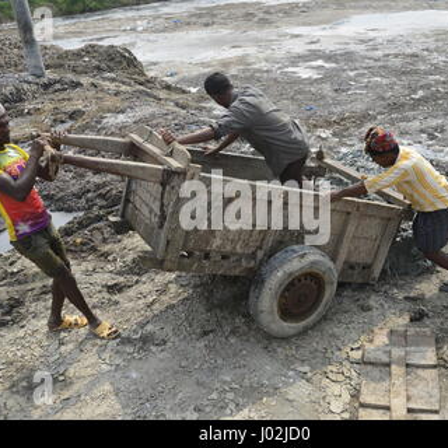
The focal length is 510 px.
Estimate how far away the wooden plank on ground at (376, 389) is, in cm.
331.1
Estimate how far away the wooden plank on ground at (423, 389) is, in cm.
325.2
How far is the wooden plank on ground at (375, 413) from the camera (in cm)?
314.3
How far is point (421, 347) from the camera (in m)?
3.56
